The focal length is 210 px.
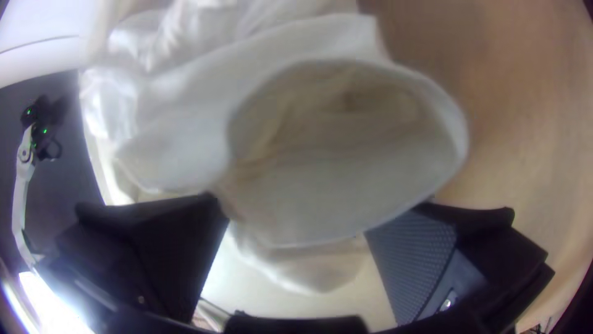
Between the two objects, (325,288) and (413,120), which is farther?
(325,288)

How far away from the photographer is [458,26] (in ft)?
0.251

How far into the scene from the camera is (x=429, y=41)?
0.087 metres

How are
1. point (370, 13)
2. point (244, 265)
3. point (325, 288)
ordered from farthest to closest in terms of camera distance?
point (244, 265) → point (325, 288) → point (370, 13)

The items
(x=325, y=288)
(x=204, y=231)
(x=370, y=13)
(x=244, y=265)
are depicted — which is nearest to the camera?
(x=204, y=231)

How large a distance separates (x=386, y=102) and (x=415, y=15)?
5.4 centimetres

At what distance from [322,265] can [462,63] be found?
0.517ft

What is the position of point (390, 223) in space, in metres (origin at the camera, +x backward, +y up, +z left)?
(-0.074, -0.032, -0.037)

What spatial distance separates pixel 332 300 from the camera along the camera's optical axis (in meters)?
0.162

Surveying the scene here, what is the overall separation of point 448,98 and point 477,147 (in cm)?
3.5

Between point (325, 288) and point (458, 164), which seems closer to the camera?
point (458, 164)

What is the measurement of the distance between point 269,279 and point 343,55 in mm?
217

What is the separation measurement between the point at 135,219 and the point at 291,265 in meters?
0.125

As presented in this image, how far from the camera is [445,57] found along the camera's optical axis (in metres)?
0.085

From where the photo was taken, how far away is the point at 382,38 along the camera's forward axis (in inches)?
3.68

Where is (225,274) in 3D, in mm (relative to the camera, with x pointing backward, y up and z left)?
(-232, -176, 95)

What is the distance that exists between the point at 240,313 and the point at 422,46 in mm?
414

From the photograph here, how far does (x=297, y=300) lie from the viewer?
0.604 feet

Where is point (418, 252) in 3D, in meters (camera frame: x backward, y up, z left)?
(-0.056, -0.037, -0.041)

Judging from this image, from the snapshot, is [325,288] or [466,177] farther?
[325,288]

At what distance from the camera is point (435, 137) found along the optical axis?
0.087 m

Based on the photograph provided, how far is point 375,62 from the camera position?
8.8 cm

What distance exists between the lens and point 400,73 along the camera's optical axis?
3.45 inches
